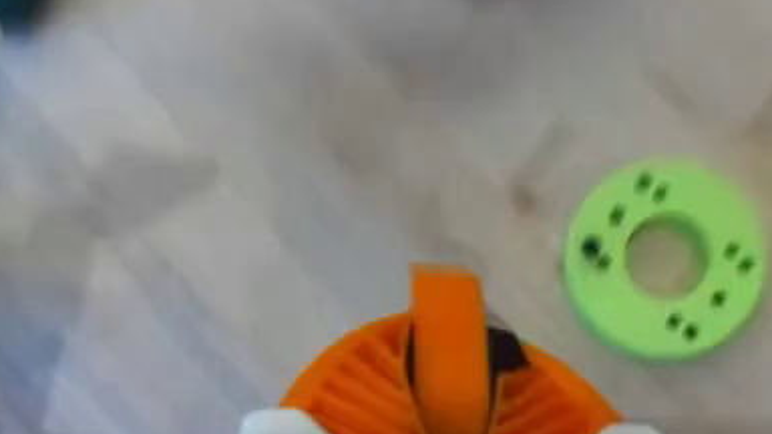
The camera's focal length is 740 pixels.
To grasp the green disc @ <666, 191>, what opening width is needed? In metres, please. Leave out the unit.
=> 0.088
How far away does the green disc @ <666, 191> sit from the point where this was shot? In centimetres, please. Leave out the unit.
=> 32.8
